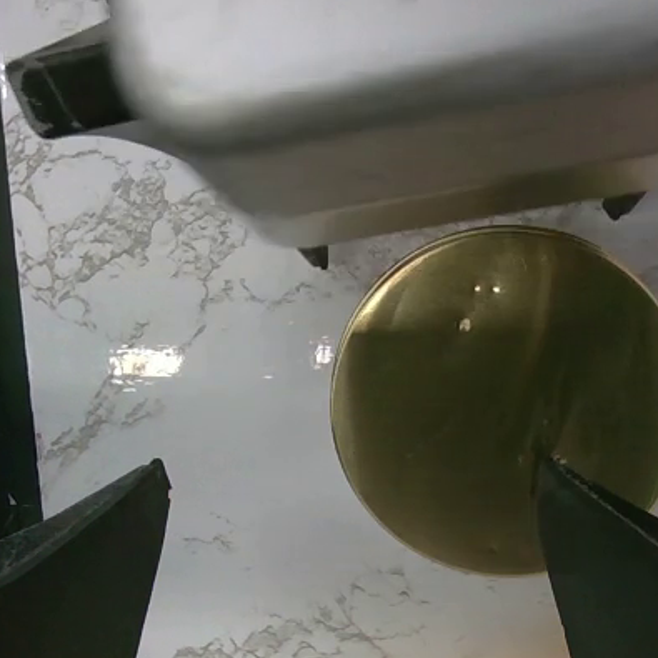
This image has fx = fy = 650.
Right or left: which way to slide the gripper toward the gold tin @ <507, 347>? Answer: Right
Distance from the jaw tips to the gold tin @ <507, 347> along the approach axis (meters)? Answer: 0.025 meters
